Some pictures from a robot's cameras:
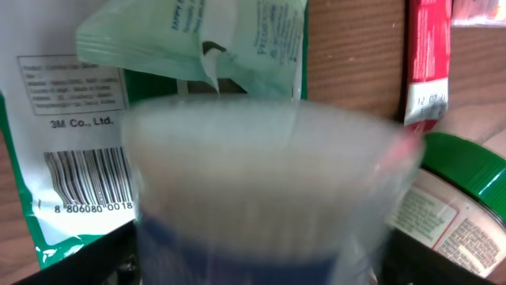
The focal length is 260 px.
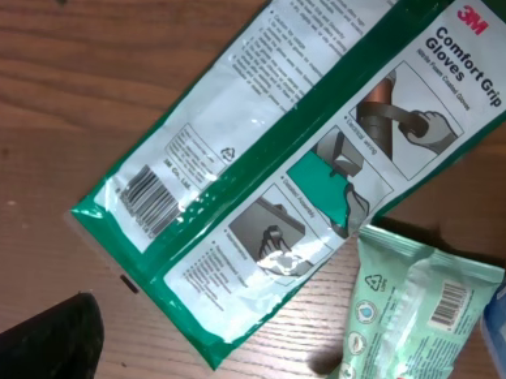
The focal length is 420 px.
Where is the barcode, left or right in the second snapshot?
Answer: left
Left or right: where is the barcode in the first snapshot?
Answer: left
